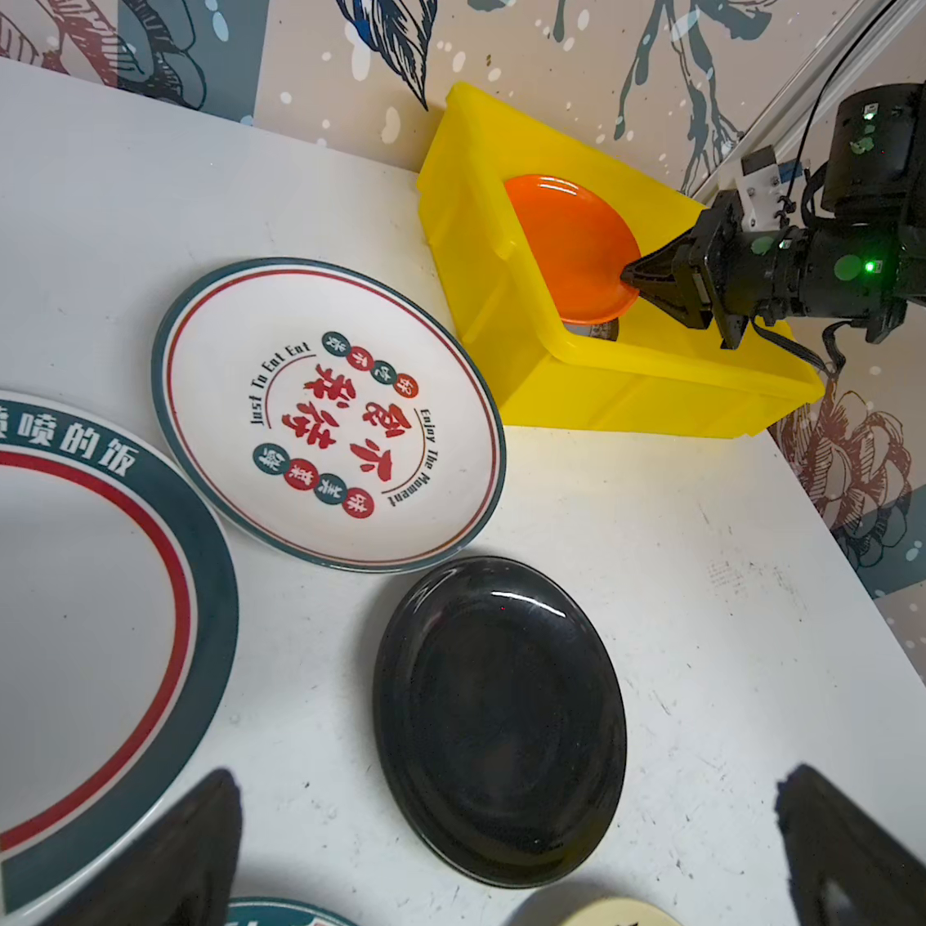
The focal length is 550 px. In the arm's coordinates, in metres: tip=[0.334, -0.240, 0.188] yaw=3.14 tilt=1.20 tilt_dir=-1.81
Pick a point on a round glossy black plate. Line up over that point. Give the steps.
Round glossy black plate: pixel (496, 722)
Where the gripper would land: (259, 883)
Gap right in the image ≈ 0.102 m
Gap up in the image ≈ 0.069 m
Image right, in the arm's axes = (cos(yaw), sin(yaw)) = (cos(3.14), sin(3.14)) = (-1.000, 0.002)
Image up, in the arm's axes = (-sin(yaw), cos(yaw)) = (-0.002, -1.000)
Move = gap right × image right + gap up × image up = 0.102 × (-1.000, 0.002) + 0.069 × (-0.002, -1.000) = (-0.102, -0.069) m
Goal = tip + move = (0.334, -0.240) + (-0.102, -0.069) = (0.232, -0.309) m
Distance to move = √((-0.102)² + (-0.069)²) = 0.123 m
Already lined up (within 0.02 m)? 0.123 ≥ 0.02, so no
